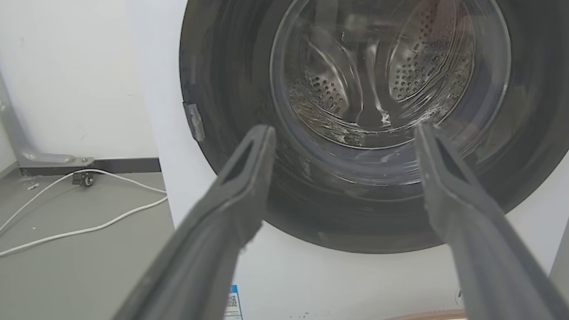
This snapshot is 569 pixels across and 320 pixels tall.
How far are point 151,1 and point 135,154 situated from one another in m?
0.88

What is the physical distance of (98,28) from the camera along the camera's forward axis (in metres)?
1.01

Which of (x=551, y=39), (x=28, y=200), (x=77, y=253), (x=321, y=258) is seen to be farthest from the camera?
(x=28, y=200)

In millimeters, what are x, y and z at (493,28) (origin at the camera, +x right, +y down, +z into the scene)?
(256, -162, 396)

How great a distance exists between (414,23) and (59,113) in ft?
3.58

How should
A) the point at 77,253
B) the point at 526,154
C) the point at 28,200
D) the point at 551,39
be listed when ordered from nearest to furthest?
the point at 551,39, the point at 526,154, the point at 77,253, the point at 28,200

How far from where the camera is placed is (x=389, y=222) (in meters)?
0.51

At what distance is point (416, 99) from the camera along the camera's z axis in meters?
0.49

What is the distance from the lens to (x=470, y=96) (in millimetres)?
466

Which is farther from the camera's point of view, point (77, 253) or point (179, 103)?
point (77, 253)

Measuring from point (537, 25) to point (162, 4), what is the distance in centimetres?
42.8

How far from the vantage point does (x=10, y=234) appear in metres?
1.05

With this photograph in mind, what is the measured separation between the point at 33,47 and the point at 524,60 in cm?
118.8

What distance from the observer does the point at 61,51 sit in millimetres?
1054

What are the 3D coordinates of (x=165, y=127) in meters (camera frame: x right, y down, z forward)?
(-0.149, -0.043, 0.490)

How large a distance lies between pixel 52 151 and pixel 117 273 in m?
0.55

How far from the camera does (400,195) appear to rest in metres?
0.50

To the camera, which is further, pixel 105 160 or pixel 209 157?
pixel 105 160

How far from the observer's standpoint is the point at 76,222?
106.8cm

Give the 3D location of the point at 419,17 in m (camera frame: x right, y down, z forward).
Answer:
(0.167, -0.179, 0.419)

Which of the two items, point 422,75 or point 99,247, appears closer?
point 422,75

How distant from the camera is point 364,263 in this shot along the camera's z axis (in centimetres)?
59.5

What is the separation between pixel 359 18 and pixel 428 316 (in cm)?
43.8
